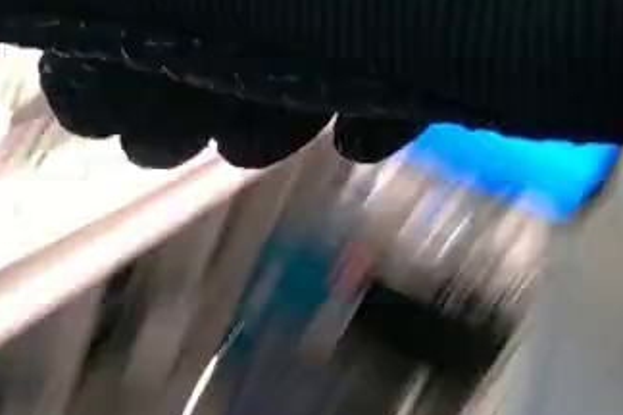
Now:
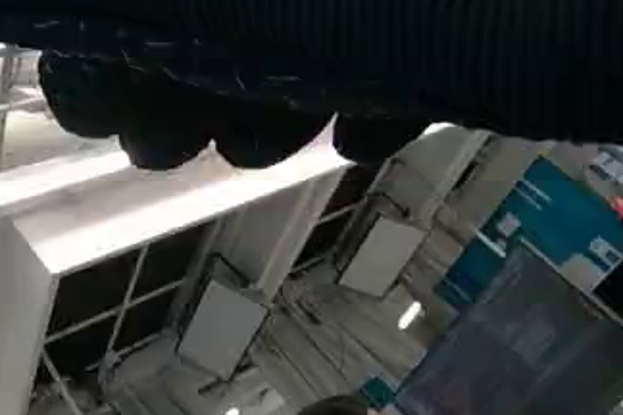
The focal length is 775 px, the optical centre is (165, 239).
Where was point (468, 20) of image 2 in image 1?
on the gripper
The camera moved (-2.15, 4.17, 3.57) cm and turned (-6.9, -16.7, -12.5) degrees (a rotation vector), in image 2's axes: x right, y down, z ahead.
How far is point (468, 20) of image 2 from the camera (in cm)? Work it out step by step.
In image 1: it moves with the camera, so can't triangulate
Depth ≈ 5.6 cm
